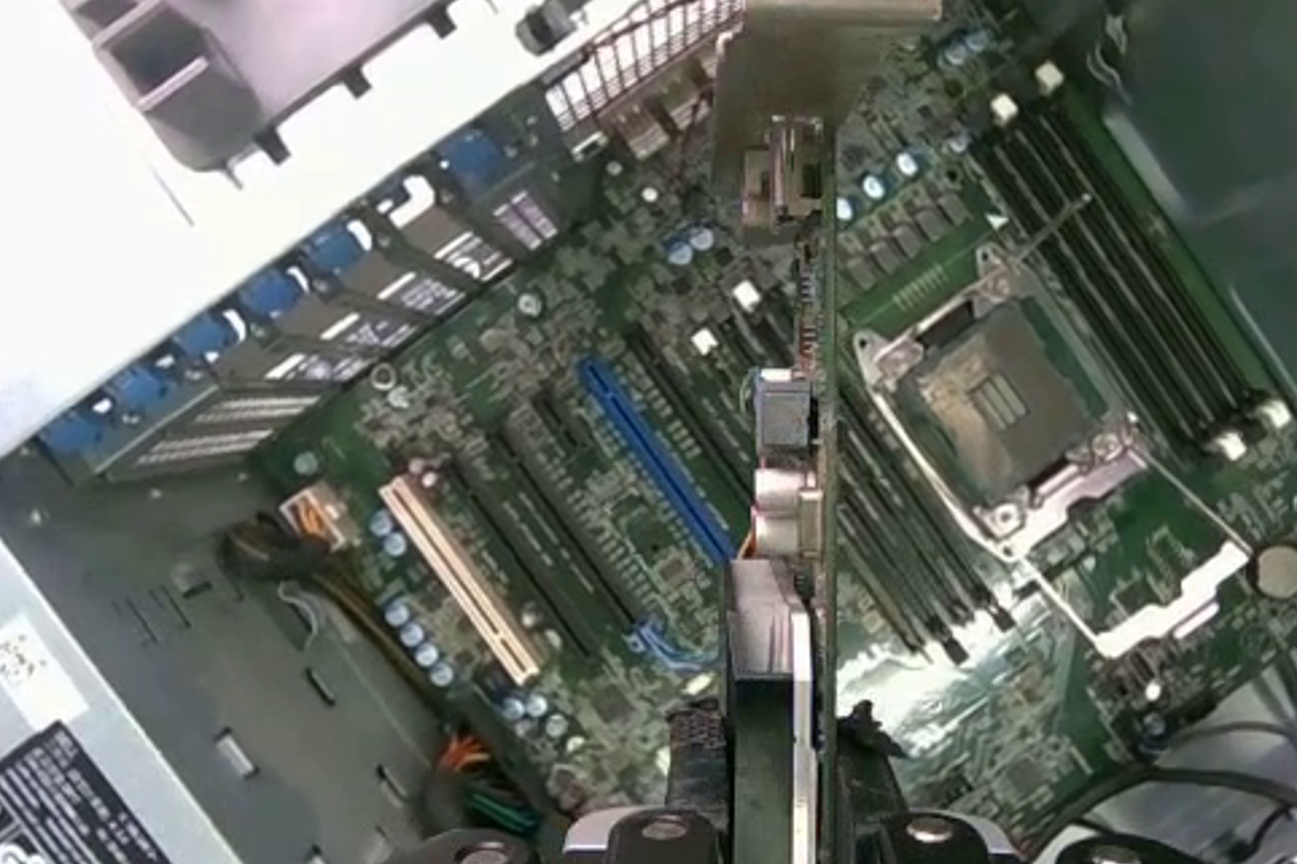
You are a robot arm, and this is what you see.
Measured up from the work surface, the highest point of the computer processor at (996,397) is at 2.0 cm.
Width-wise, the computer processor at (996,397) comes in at 4.8 cm.
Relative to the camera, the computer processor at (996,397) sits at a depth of 39.3 cm.
